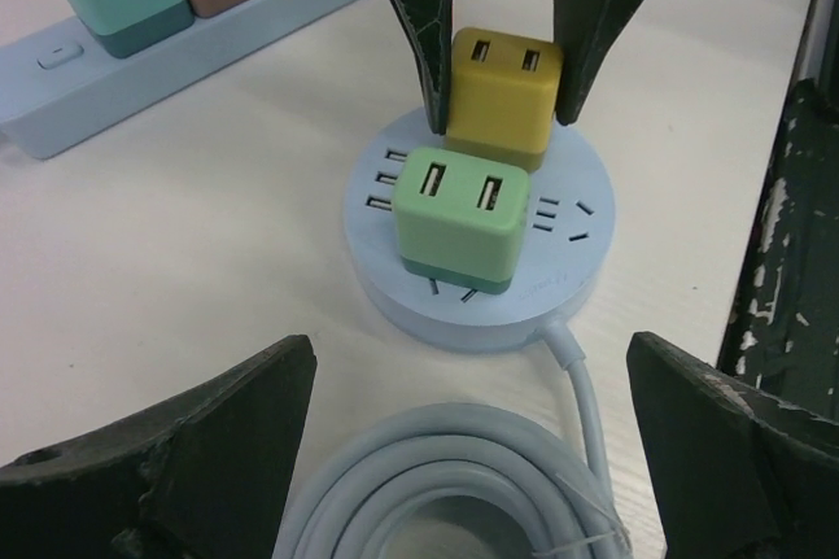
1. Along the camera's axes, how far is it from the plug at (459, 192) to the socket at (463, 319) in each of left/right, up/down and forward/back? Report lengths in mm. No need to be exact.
right by 0, down by 40, forward by 30
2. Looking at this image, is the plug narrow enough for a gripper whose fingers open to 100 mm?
Yes
